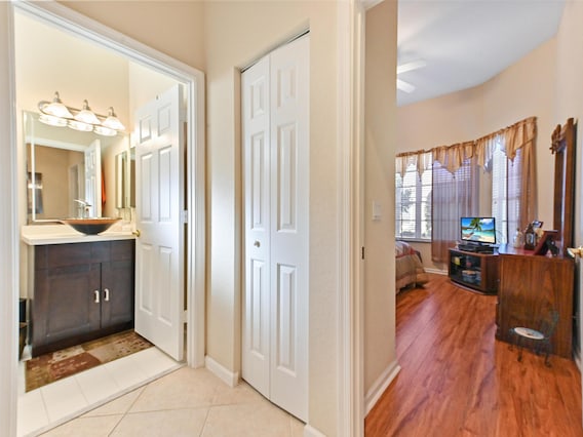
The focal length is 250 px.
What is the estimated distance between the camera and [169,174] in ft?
6.72

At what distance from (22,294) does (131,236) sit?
985mm

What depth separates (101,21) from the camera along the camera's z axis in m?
1.50

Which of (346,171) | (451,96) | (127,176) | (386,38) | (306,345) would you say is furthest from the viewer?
(451,96)

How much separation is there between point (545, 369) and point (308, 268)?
1.98 meters

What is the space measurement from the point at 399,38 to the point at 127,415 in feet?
14.1

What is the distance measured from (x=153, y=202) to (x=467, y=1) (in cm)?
353

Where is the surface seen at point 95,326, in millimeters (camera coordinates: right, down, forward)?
(-1752, 977, 2373)

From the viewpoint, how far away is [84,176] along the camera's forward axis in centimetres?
274

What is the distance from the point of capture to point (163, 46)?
1.77 m

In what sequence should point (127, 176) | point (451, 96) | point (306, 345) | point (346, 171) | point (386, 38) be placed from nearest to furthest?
point (346, 171) < point (306, 345) < point (386, 38) < point (127, 176) < point (451, 96)

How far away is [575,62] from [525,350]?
252 centimetres

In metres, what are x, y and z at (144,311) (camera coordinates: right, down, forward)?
(-1.33, 0.85, 2.38)

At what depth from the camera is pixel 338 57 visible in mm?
1126

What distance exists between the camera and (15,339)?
1207 mm

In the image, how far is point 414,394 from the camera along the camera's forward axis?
1.54m

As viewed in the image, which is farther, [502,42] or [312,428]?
[502,42]

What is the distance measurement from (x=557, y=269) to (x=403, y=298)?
1.66m

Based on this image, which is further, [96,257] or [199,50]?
[96,257]

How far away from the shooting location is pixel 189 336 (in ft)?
6.32

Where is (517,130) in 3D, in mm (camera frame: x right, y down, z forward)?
(3192, -1232, 3410)

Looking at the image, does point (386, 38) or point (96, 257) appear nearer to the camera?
point (386, 38)

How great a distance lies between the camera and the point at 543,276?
1.98 m
